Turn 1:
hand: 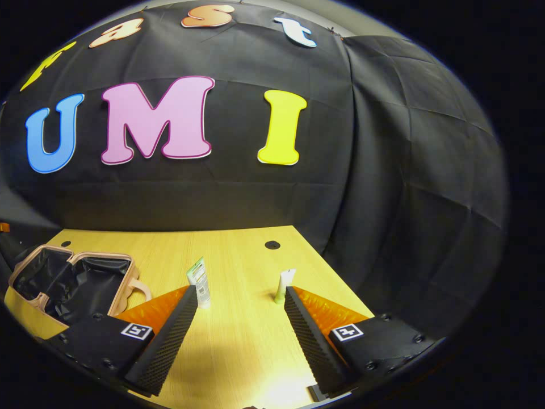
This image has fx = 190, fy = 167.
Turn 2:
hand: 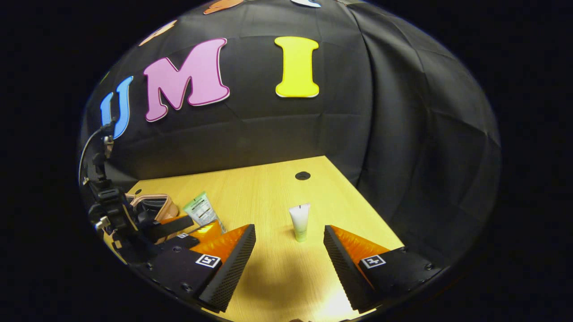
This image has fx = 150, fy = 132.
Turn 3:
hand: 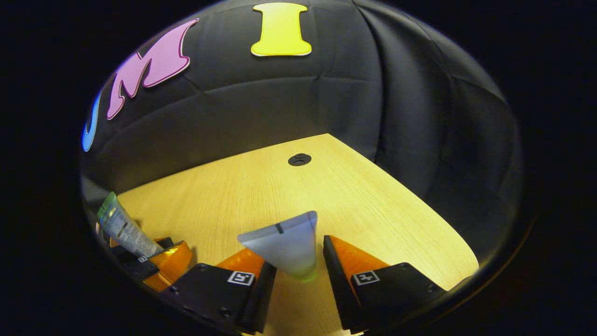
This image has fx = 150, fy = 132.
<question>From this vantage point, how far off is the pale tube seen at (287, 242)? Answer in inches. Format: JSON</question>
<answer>{"result_in": 2.5}</answer>
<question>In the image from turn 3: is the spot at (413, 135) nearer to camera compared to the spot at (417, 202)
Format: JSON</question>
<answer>{"result": false}</answer>
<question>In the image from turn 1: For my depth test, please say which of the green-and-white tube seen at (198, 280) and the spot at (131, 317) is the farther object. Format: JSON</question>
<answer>{"result": "green-and-white tube seen at (198, 280)"}</answer>
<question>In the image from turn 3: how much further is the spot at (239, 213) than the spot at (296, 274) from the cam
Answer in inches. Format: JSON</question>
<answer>{"result_in": 4.9}</answer>
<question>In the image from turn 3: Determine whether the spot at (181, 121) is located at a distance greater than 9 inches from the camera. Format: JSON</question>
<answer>{"result": true}</answer>
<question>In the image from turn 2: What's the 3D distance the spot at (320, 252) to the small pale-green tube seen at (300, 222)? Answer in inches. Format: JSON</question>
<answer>{"result_in": 3.7}</answer>
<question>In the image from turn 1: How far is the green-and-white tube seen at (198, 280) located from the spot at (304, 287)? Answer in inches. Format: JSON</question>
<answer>{"result_in": 11.1}</answer>
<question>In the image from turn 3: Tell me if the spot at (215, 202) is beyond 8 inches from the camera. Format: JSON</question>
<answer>{"result": true}</answer>
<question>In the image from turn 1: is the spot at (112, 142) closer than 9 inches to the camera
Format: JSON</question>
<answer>{"result": false}</answer>
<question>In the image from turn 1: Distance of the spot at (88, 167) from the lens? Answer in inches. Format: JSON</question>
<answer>{"result_in": 13.9}</answer>
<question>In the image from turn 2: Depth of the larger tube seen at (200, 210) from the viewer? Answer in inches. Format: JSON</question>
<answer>{"result_in": 8.6}</answer>
